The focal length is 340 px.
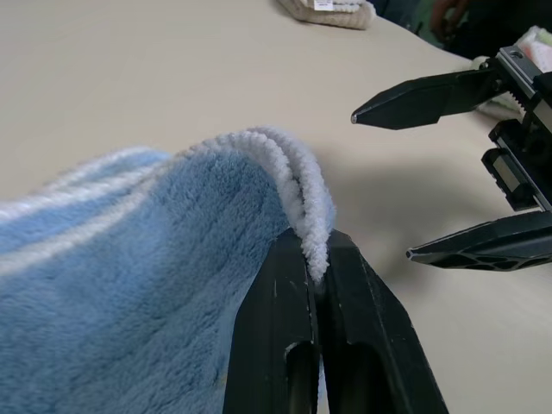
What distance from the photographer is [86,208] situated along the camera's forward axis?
0.389 ft

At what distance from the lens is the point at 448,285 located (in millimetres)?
179

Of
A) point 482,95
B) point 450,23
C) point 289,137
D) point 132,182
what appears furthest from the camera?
point 450,23

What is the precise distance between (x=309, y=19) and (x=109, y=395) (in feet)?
1.521

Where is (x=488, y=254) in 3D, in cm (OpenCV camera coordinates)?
(7.7, 1.7, 12.2)

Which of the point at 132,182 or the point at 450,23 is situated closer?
the point at 132,182

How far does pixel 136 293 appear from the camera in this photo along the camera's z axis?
10.9 cm

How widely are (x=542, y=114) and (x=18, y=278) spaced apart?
0.213 metres

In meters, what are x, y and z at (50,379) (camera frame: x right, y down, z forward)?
(-0.063, 0.048, 0.094)

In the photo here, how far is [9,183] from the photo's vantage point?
0.144m

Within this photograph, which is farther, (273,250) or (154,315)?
(154,315)

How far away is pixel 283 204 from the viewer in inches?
3.49

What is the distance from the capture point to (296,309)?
0.062 meters

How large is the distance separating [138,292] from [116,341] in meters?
0.016

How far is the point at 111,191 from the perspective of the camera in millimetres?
124

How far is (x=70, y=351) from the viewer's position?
0.098 m

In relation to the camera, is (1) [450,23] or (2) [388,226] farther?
(1) [450,23]

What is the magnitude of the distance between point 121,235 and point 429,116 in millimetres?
164

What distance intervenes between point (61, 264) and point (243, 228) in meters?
0.057

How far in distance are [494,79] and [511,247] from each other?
0.100 metres

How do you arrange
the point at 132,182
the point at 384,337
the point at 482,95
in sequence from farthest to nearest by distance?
the point at 482,95 → the point at 132,182 → the point at 384,337

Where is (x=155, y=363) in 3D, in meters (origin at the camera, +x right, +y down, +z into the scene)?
(-0.036, 0.046, 0.101)

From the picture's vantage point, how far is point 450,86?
0.562ft
